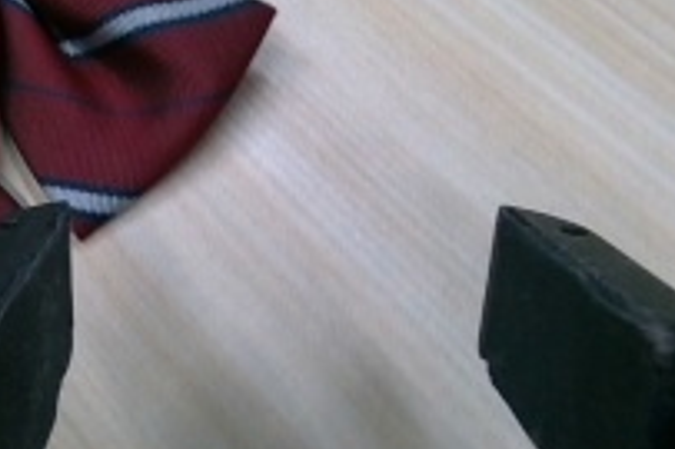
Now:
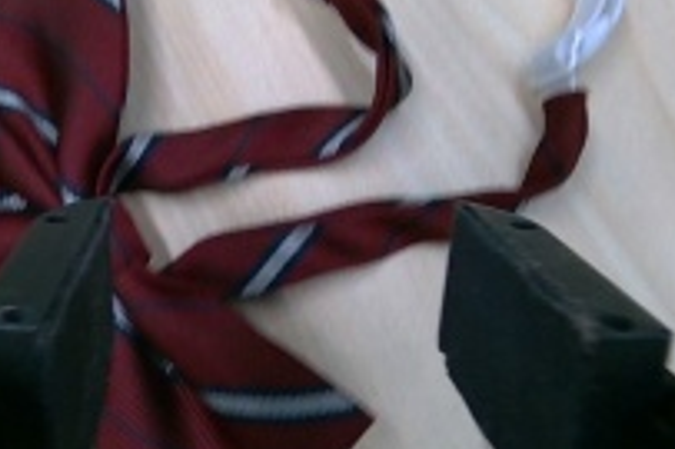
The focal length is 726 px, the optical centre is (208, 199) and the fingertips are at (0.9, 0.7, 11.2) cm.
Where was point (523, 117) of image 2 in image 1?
out of view
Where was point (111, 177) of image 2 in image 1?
out of view
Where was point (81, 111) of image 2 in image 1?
out of view
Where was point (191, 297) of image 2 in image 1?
out of view
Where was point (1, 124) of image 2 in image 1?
out of view
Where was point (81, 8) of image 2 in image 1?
out of view
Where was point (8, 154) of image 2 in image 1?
out of view
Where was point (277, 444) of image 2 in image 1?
[190, 43]
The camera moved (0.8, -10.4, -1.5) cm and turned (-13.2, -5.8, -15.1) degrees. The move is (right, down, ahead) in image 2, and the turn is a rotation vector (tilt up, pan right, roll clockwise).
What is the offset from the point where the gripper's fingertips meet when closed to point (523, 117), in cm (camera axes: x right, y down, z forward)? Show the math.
Match in image 1: out of view, so can't triangulate
Depth ≈ 16.7 cm
Right of the camera = (x - centre x) * depth / focal length = (523 - 208) * 16.7 / 726 = 7.2 cm
Down from the camera = (y - centre y) * depth / focal length = (117 - 199) * 16.7 / 726 = -1.9 cm
Offset = (right, down, depth) - fingertips = (7.2, -1.9, 16.7) - (0.9, 0.7, 11.2) = (6.3, -2.6, 5.5) cm
Would closing now pinch that exact spot? no
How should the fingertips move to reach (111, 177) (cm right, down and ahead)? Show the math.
Match in image 1: out of view, so can't triangulate
Depth ≈ 15.5 cm
Right of the camera = (x - centre x) * depth / focal length = (111 - 208) * 15.5 / 726 = -2.1 cm
Down from the camera = (y - centre y) * depth / focal length = (177 - 199) * 15.5 / 726 = -0.5 cm
Offset = (right, down, depth) - fingertips = (-2.1, -0.5, 15.5) - (0.9, 0.7, 11.2) = (-3.0, -1.2, 4.3) cm
Would closing now pinch that exact spot? no
